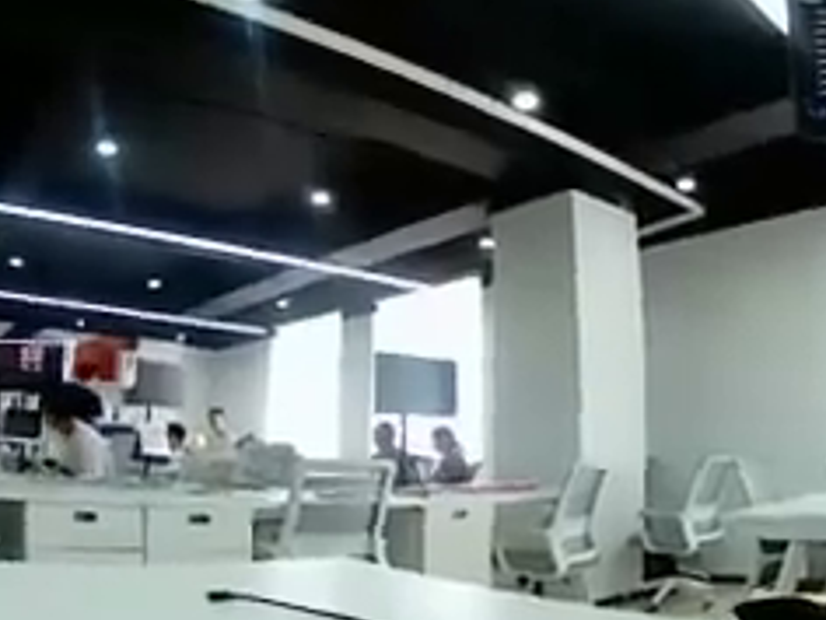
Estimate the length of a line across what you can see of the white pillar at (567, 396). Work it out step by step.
Physical span ≈ 104.4 cm
Opposite edges: (493, 398), (647, 394)
Span in pixels = √((647 − 493)² + (398 − 394)²) = 154 px
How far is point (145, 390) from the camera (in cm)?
571.6
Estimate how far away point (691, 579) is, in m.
4.369
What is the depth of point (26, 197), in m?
5.297
